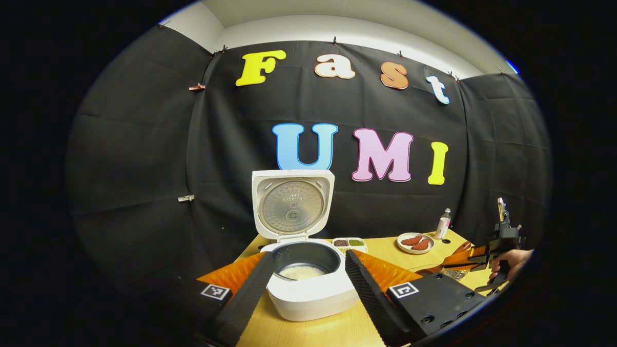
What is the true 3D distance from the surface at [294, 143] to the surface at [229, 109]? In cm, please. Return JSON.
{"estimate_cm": 44.9}

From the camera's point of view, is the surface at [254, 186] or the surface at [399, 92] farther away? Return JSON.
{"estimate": "surface at [399, 92]"}

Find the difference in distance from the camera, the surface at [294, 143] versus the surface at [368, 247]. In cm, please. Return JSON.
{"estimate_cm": 15.5}

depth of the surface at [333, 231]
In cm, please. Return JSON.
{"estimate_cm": 85.3}

